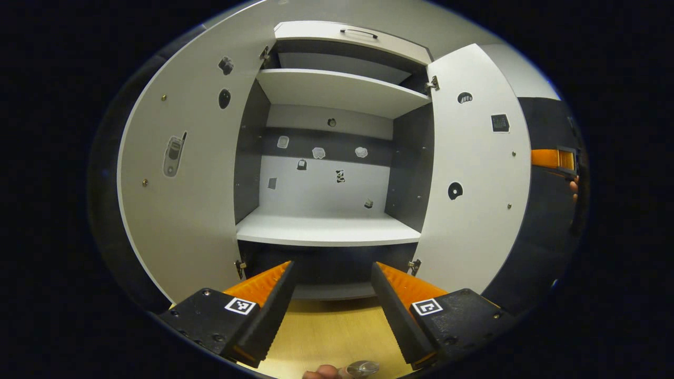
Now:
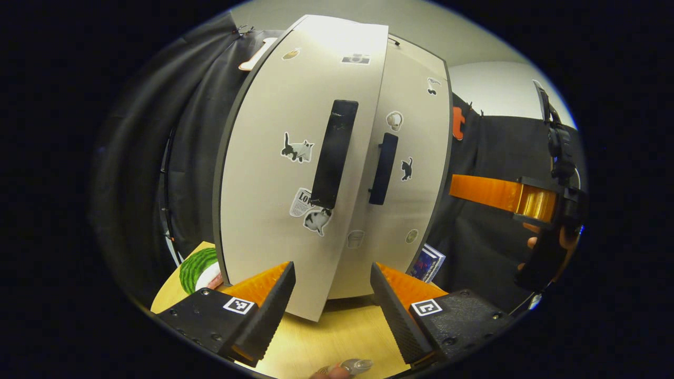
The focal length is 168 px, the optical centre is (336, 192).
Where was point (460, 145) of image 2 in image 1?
hidden
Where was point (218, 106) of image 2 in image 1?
hidden
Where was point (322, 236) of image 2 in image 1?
moved
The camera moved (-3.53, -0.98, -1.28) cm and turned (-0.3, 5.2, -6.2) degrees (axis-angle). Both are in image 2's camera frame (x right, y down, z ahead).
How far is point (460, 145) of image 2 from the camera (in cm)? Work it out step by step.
Same point in image 1: hidden, so can't triangulate
Estimated depth ~ 66.7 cm
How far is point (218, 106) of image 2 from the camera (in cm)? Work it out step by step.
Same point in image 1: hidden, so can't triangulate
Estimated depth ~ 46.8 cm
